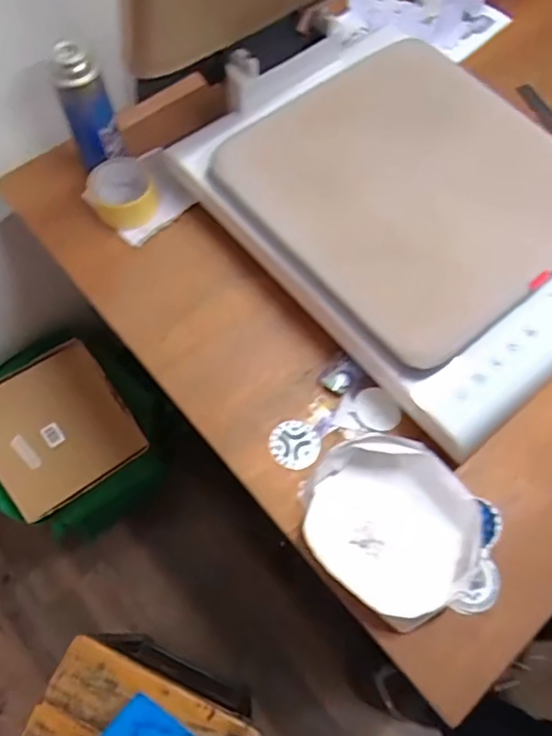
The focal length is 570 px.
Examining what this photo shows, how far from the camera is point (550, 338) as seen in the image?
682mm

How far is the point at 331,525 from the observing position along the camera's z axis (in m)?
0.635

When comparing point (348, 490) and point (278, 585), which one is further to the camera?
point (278, 585)

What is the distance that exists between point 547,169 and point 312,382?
431 mm

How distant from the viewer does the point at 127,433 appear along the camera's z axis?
3.651 feet

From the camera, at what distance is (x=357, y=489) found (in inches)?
25.27

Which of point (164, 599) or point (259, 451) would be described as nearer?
point (259, 451)

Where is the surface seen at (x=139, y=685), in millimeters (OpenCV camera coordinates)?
(-188, 439, 780)

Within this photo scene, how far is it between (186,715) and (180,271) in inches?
23.55

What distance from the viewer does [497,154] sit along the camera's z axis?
0.764m

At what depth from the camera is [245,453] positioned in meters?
0.665

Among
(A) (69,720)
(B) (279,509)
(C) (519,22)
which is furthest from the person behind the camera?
(C) (519,22)

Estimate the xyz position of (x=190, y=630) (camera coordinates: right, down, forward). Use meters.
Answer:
(-0.197, 0.603, 1.302)

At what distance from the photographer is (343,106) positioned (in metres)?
0.776

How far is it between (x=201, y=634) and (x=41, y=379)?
68.9 centimetres

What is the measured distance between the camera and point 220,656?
50.63 inches

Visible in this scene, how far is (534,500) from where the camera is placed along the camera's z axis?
2.184 ft

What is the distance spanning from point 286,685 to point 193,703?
0.569 metres

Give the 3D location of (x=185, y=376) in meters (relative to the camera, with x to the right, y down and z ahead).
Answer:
(-0.113, 0.011, 0.711)

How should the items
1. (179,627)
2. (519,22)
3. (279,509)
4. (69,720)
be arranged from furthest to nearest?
(179,627), (519,22), (69,720), (279,509)

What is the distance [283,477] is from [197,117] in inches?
22.19

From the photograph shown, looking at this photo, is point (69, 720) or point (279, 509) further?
point (69, 720)

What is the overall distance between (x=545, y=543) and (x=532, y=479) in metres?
0.073
